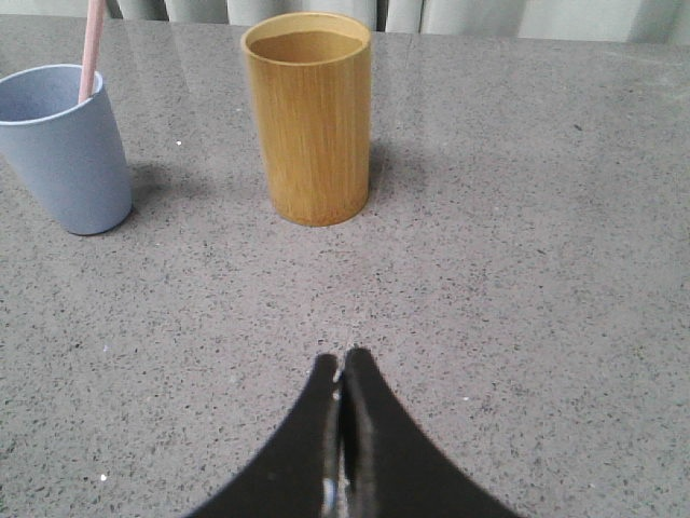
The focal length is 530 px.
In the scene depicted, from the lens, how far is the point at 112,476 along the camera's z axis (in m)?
0.268

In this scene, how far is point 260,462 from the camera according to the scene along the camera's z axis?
0.073 metres

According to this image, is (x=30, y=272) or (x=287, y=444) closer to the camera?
(x=287, y=444)

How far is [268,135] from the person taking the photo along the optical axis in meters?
0.342

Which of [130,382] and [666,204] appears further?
[666,204]

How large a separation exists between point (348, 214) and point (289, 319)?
0.335ft

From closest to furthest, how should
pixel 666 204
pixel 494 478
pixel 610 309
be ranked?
pixel 494 478 → pixel 610 309 → pixel 666 204

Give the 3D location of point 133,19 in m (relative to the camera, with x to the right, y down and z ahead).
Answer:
(-0.271, -0.295, 0.698)

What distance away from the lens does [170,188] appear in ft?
1.425

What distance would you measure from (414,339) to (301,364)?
7.0 cm

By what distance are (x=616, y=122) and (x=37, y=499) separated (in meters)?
0.516

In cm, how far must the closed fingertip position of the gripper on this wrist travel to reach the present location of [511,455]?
18.9

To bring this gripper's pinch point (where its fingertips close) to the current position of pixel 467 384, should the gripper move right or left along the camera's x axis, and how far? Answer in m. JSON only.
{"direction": "right", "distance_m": 0.068}

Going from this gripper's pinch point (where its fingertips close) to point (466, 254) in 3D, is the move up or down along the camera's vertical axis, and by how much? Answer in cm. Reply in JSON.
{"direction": "up", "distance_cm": 2.7}

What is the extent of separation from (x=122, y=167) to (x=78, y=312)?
0.108 m

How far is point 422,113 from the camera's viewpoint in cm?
51.0

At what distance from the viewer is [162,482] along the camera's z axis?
0.264 metres

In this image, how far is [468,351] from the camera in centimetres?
31.5

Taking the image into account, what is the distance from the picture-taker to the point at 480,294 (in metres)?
0.346

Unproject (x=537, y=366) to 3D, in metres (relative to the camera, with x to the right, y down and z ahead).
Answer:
(0.112, 0.069, 0.306)

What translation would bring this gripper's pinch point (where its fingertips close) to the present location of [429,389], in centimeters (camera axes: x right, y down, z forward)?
(4.6, 4.8, 18.1)

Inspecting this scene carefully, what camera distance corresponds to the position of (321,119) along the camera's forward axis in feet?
1.091

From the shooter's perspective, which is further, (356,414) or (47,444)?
(47,444)

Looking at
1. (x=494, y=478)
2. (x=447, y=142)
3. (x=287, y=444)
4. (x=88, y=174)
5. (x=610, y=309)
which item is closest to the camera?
(x=287, y=444)

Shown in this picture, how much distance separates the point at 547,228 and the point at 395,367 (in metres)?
0.167

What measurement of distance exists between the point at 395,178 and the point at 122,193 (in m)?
0.211

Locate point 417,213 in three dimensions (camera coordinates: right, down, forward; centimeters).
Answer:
(5.8, -2.5, 40.5)
